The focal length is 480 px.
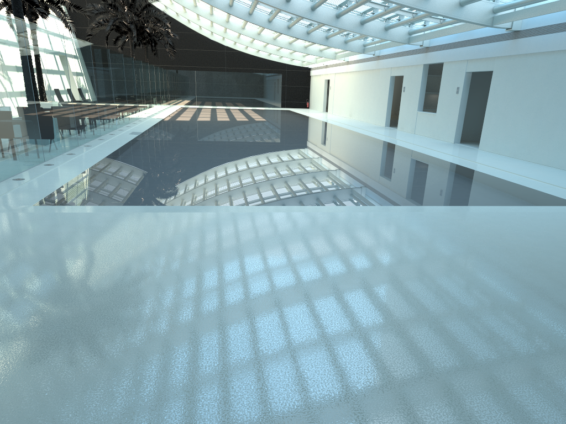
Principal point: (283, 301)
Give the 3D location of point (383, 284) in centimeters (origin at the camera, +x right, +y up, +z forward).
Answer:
(91, 16, 435)

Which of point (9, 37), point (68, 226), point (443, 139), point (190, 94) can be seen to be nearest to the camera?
point (68, 226)

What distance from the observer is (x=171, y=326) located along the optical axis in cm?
347

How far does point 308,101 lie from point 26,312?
42500mm

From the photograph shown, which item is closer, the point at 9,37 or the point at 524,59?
the point at 9,37

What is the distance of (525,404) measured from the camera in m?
2.72

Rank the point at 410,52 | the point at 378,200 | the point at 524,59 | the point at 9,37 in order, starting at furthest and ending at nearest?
the point at 410,52 → the point at 524,59 → the point at 9,37 → the point at 378,200

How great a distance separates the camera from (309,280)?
438cm

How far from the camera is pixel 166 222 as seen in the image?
607cm

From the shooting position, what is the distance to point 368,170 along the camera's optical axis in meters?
10.9

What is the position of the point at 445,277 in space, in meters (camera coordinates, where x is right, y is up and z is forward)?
(1.53, 0.22, 4.55)

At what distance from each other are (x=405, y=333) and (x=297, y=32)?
23683mm

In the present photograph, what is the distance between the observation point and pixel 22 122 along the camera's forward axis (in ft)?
29.8

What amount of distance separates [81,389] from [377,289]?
2.56m

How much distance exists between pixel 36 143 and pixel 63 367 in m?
8.59

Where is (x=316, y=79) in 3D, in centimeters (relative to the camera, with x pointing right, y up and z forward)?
(275, 1793, 3892)

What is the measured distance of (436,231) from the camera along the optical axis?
19.9ft

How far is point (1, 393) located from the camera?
2.67 m

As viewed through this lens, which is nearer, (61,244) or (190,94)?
(61,244)

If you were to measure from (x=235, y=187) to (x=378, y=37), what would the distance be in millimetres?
13337

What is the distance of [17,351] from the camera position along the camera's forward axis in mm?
3076

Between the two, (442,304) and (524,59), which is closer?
(442,304)

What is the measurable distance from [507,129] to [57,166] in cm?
1187
